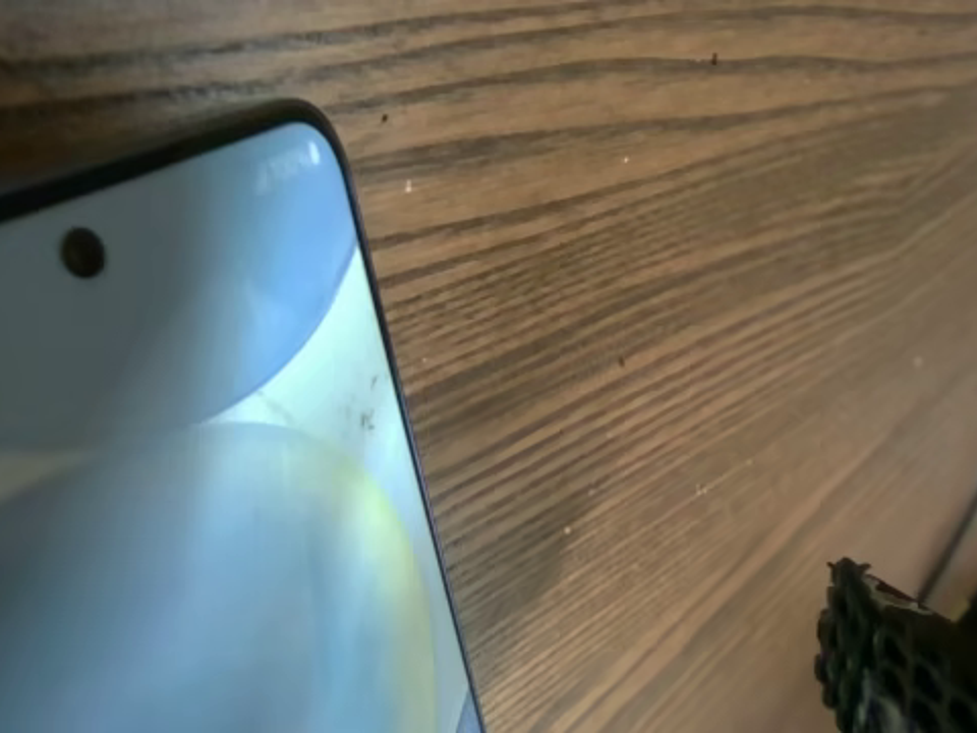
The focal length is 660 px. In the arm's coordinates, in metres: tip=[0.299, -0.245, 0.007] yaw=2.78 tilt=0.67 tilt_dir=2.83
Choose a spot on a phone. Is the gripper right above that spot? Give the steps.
Phone: at (178, 579)
Spot straight below the gripper: (459, 511)
Error right in the picture ≈ -0.043 m
Error up in the picture ≈ 0.015 m (as if seen from straight overhead; perspective puts the point's pixel below the landing spot)
Picture right, in the arm's axes = (cos(yaw), sin(yaw)) = (cos(2.78), sin(2.78)) = (-0.935, 0.354)
Picture up, in the arm's axes = (-sin(yaw), cos(yaw)) = (-0.354, -0.935)
Move = error right * picture right + error up * picture up = -0.043 * (-0.935, 0.354) + 0.015 * (-0.354, -0.935) = (0.035, -0.029) m
New position = tip + move = (0.299, -0.245) + (0.035, -0.029) = (0.334, -0.274) m
Length of the move = sqrt(0.035^2 + (-0.029)^2) = 0.045 m
Lined up (within 0.02 m)? 0.045 >= 0.02, so no
